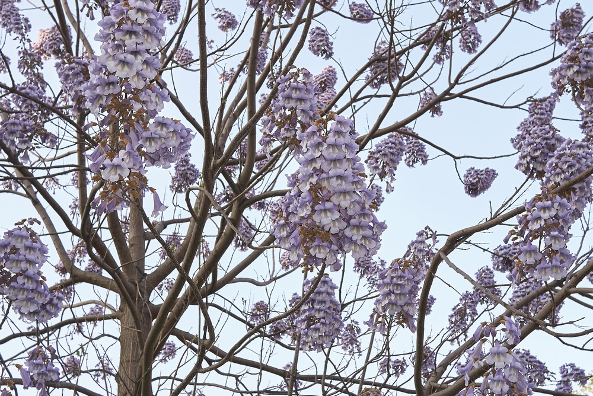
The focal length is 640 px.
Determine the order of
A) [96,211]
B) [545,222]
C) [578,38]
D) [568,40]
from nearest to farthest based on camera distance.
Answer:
[96,211] < [545,222] < [578,38] < [568,40]

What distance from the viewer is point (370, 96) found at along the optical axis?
19.6ft

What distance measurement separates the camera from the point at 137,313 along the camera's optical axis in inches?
216

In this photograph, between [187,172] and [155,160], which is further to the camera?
[187,172]

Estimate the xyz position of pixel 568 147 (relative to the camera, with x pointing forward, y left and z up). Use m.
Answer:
(4.16, -1.79, 0.33)

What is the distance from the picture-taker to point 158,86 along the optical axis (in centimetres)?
289

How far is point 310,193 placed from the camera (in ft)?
8.88

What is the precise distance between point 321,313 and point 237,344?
0.63m

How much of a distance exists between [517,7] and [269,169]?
251 centimetres

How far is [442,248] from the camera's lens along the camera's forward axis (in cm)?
356

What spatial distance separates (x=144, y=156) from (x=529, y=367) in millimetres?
4757

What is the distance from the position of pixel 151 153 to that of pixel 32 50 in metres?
6.23

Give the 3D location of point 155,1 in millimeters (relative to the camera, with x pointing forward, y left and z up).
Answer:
(7736, 1700, 2374)

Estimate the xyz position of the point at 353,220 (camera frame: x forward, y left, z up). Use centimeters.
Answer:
(270, -24, -10)

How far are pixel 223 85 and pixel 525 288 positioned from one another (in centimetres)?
366

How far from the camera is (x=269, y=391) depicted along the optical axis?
5.87m

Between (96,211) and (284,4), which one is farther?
(284,4)

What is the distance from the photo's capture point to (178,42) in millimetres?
6085

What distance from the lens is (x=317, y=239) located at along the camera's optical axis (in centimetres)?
273

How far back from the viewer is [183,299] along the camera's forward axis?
484 centimetres

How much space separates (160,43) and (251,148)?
2.21 meters

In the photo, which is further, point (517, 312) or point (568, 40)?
point (568, 40)

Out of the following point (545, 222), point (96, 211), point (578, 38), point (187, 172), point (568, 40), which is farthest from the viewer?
point (187, 172)
